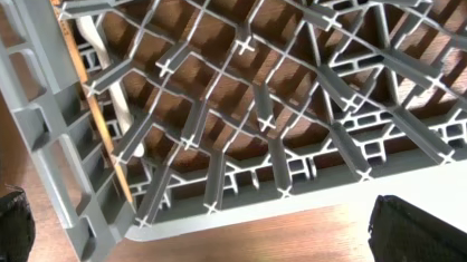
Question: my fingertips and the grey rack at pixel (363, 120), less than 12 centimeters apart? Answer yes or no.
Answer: No.

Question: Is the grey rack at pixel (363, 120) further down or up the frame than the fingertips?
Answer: Up.

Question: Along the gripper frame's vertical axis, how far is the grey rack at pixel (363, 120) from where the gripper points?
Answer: Down 8.8 centimeters.

